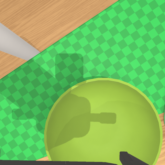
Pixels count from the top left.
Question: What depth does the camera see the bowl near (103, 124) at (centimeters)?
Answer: 22.5 cm.

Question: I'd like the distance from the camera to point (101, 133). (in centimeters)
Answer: 22.6 cm.

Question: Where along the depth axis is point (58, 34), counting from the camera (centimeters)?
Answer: 113.5 cm.

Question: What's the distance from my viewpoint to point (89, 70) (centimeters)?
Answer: 22.7 cm.

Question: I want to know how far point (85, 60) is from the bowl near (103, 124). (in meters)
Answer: 0.102 m.

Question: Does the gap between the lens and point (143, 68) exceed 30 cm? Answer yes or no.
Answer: No.

